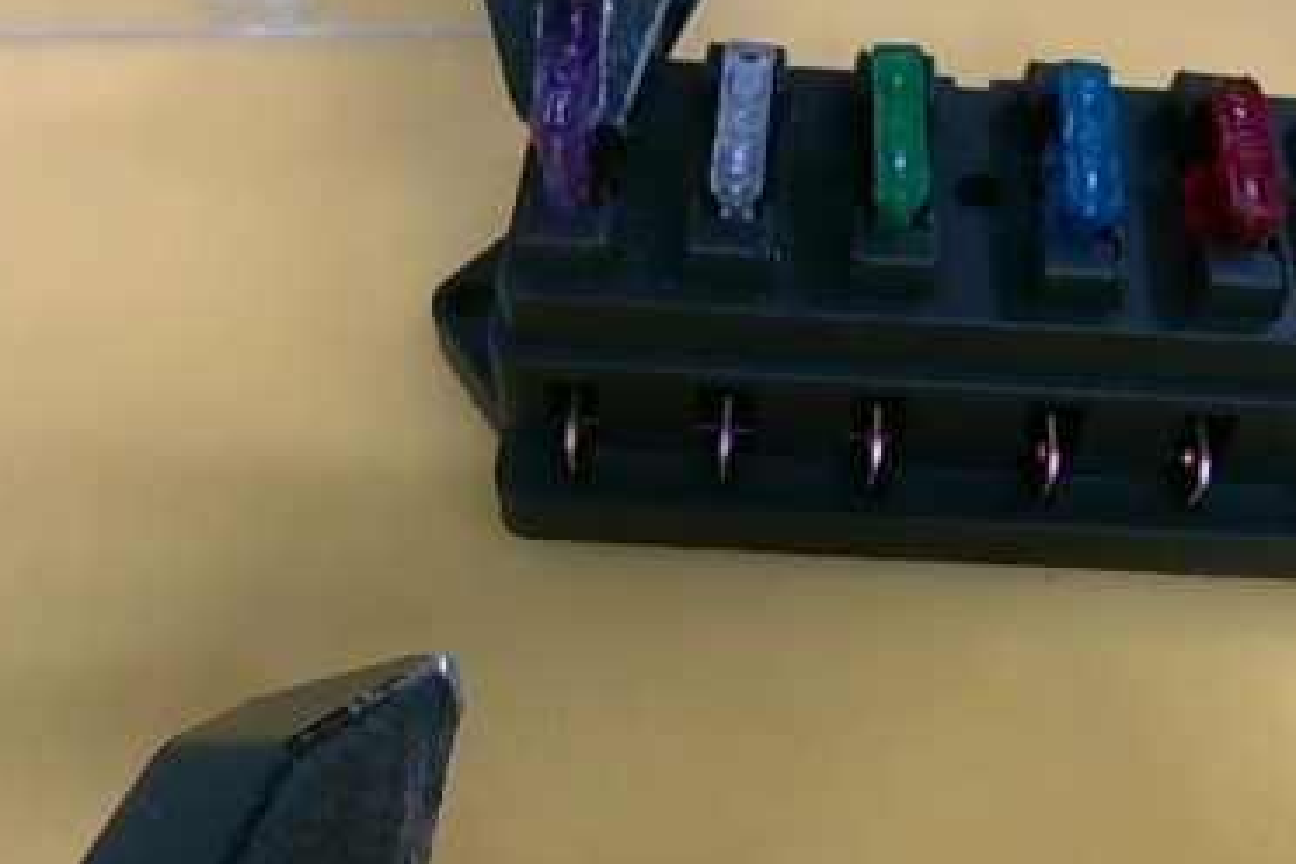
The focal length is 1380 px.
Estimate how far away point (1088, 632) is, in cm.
13.9
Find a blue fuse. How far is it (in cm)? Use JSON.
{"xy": [1085, 196], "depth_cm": 12.6}
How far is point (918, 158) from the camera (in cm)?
12.6
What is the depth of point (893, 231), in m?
0.126
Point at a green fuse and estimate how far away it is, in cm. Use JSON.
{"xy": [900, 64], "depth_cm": 13.2}
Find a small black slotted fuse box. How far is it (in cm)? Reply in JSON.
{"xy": [1053, 318], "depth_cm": 12.6}
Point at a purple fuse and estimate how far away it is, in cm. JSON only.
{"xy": [566, 88], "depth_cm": 12.1}
